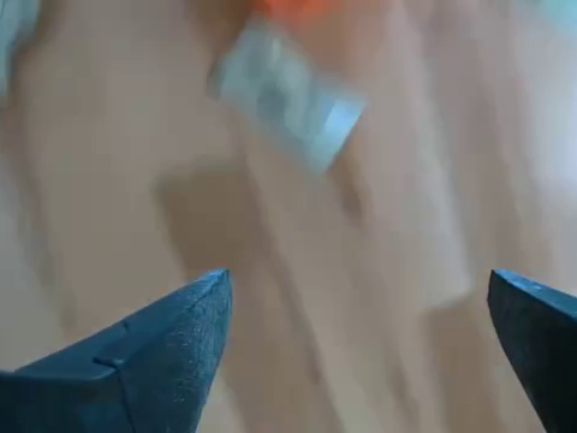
(1) How far off is point (445,233) from point (167,343) (centimetres)? Tell me briefly.
Solution: Around 15.7 cm.
(2) Does point (505,229) fall at a range of less than 50 cm from the camera? True or false?
Solution: True
(3) What's the camera depth reading for point (445,233) (centimetres)? Answer in a sentence.
Solution: I'd say 19.3 cm.
(4) Please tell me the depth of point (122,233) as seen from the camera. Report lengths in centimetres. Answer in a sentence.
Solution: That's 16.6 cm.
(5) Does point (46,171) appear closer to the camera than point (463,318) in this picture? True or false?
Solution: True
(6) 10 cm: is point (167,343) farther than that from the camera? True or false?
Solution: False
